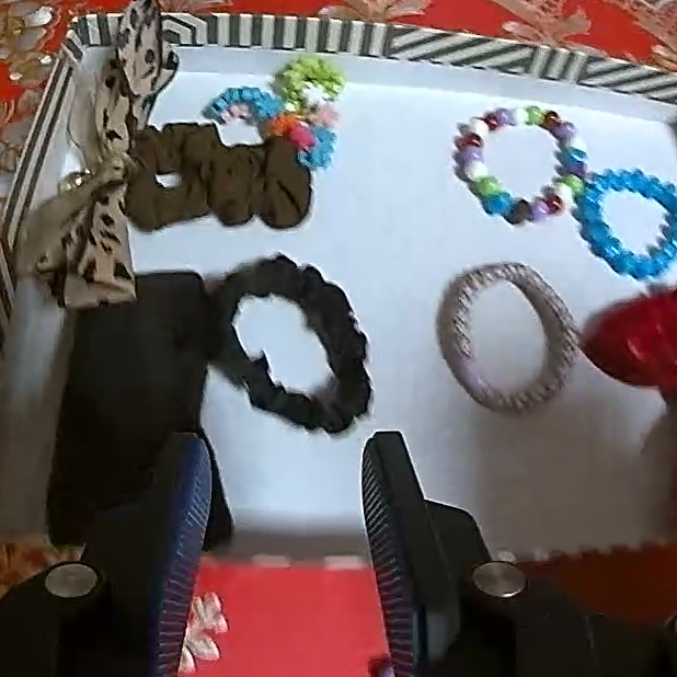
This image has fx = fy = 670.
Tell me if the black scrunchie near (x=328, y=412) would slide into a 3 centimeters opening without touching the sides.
no

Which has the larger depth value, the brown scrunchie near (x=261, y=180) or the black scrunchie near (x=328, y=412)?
the brown scrunchie

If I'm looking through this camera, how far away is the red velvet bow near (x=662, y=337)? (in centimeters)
about 24.3 centimeters

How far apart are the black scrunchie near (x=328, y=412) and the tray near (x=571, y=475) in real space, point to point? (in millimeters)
about 95 millimeters

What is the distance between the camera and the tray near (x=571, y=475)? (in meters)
about 0.227 meters

